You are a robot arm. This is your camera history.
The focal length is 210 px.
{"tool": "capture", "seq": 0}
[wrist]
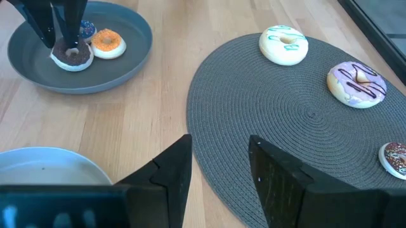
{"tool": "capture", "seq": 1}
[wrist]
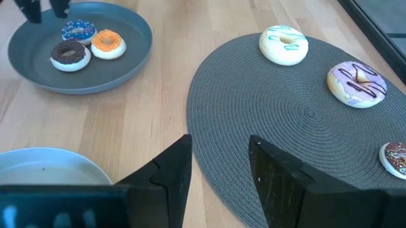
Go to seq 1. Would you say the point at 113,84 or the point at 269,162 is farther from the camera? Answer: The more distant is the point at 113,84.
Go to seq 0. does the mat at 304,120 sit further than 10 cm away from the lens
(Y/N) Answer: Y
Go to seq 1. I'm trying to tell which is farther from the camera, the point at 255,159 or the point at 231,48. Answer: I think the point at 231,48.
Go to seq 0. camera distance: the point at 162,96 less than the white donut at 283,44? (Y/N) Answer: Y
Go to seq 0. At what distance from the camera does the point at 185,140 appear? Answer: Close to 9.6 cm.
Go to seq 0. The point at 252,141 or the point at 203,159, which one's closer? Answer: The point at 252,141 is nearer the lens.
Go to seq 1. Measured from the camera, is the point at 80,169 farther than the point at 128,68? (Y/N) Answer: N
